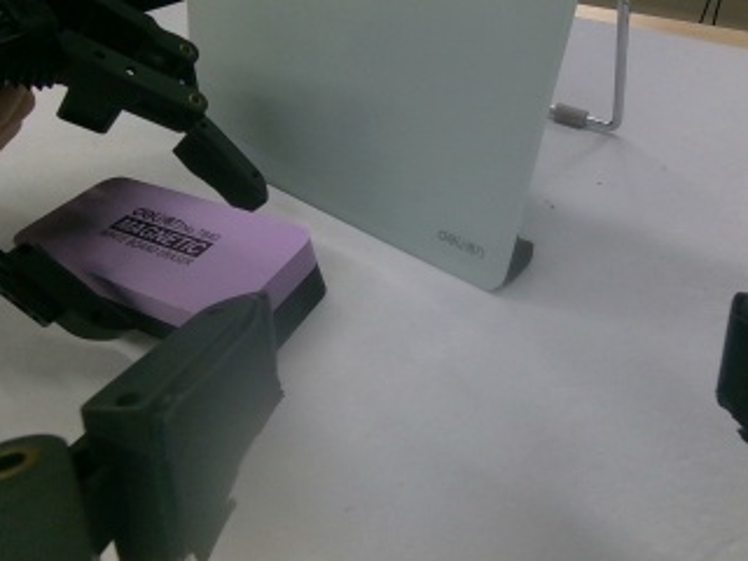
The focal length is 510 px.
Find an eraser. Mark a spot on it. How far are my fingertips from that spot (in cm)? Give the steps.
Where the fingertips would meet: at (490, 309), depth ≈ 11.2 cm
Eraser: at (171, 251), depth ≈ 17.8 cm
Ahead = object depth − fingertip depth = 17.8 − 11.2 = 6.6 cm
Right of the fingertips ≈ -10.7 cm
Down from the fingertips ≈ -1.7 cm
Total distance = √(ahead² + right² + down²) = √(6.6² + (-10.7)² + (-1.7)²) = 12.7 cm
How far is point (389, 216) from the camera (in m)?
0.214
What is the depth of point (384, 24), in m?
0.191
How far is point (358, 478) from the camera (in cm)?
14.4
